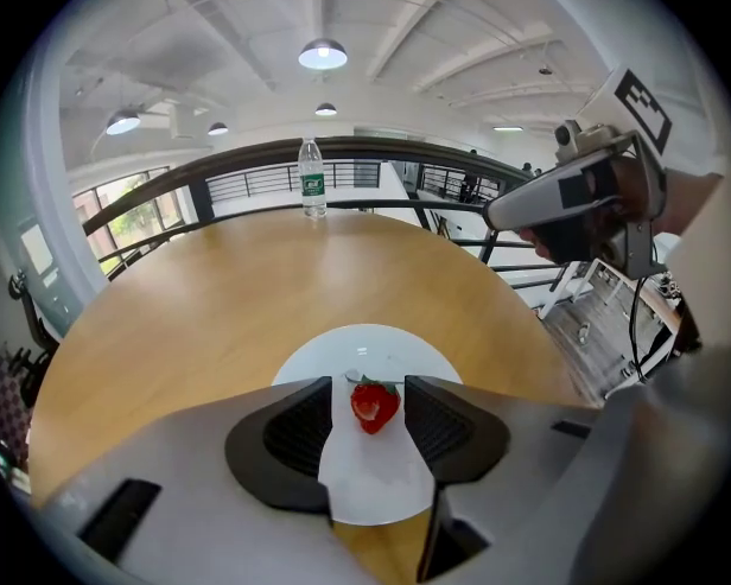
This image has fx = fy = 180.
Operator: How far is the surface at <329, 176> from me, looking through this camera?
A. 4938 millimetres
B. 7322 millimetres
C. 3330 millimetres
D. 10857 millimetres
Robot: A. 4938 millimetres
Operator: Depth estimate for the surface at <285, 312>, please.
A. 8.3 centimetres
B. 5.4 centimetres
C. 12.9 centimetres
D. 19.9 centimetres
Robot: D. 19.9 centimetres
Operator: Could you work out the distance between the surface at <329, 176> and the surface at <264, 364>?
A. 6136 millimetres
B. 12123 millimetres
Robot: A. 6136 millimetres
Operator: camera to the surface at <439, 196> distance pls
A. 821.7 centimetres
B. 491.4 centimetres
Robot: B. 491.4 centimetres
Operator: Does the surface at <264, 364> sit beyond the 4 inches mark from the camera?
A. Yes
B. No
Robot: A. Yes
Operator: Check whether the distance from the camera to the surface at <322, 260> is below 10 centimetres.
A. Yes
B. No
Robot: B. No
